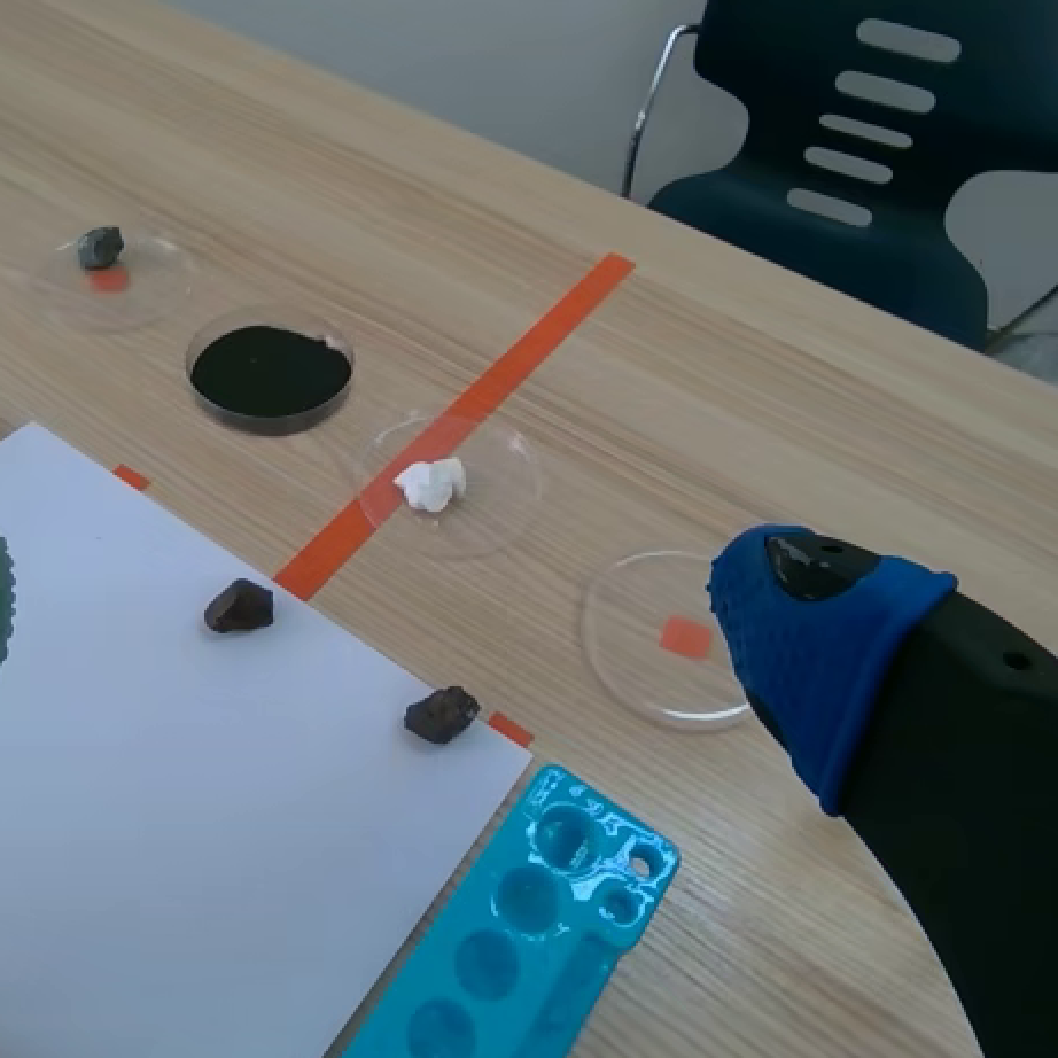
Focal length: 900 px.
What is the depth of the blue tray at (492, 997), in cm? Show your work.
Actual span: about 5.0 cm
Opposite edges: (434, 920), (582, 1022)
Apparent span = sqrt((582 - 434)^2 + (1022 - 920)^2) = 180 px
Depth = focal length * actual span / apparent span = 900 * 5.0 / 180 = 25.0 cm
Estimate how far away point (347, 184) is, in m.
0.599
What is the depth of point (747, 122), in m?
1.133
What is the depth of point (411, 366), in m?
0.499
